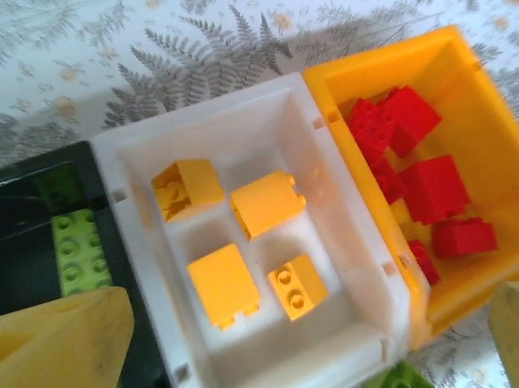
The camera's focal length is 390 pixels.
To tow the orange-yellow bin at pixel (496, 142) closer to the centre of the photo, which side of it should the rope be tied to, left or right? left
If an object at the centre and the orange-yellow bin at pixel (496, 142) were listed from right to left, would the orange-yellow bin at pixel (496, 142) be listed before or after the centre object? before
